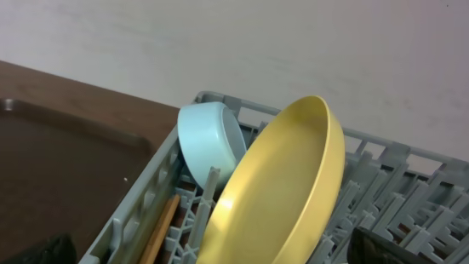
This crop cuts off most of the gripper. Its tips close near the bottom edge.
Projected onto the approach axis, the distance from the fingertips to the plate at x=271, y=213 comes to 0.133 meters.
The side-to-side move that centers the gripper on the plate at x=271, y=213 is 0.059 meters right.
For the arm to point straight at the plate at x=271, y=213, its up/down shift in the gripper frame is 0.083 meters down.
